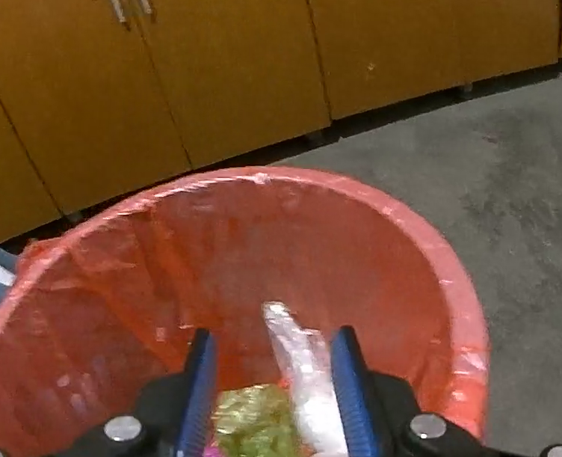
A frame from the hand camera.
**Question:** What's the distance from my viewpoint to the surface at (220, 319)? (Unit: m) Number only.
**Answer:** 0.36

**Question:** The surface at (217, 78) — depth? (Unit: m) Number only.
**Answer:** 1.02

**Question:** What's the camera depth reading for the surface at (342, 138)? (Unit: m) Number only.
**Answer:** 1.22

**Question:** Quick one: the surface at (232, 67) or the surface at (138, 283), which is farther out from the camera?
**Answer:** surface at (232, 67)

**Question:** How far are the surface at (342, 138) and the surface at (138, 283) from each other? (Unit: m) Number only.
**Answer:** 0.97

